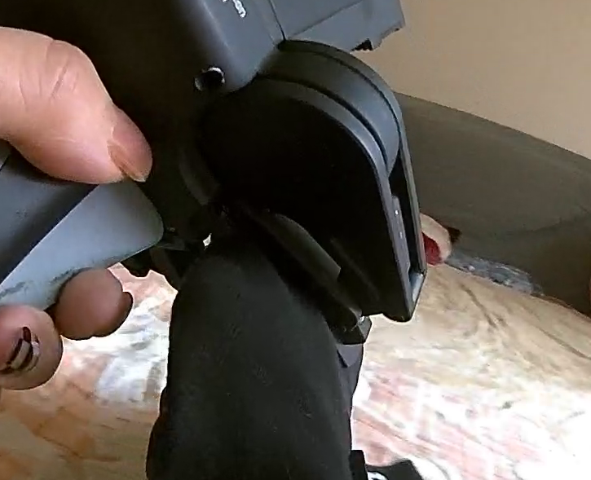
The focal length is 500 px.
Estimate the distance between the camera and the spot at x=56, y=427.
around 309 mm
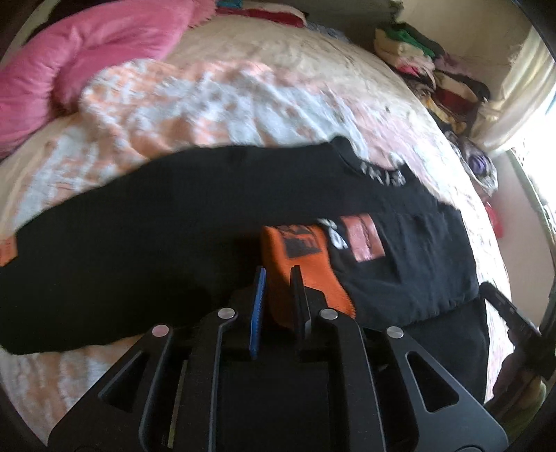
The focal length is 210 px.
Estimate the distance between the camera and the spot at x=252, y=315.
around 71 mm
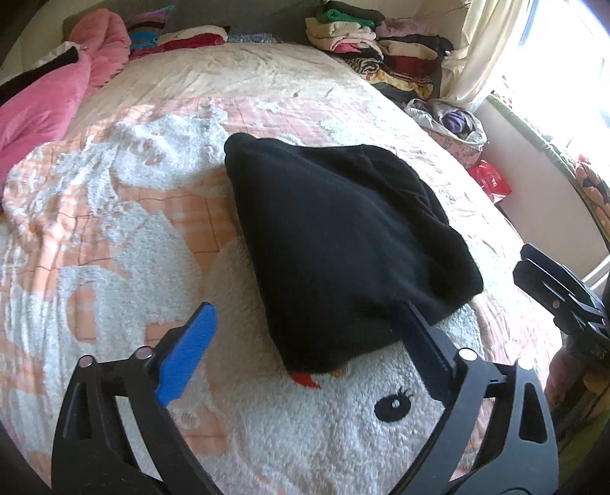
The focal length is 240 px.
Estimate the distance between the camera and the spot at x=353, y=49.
around 1043 mm
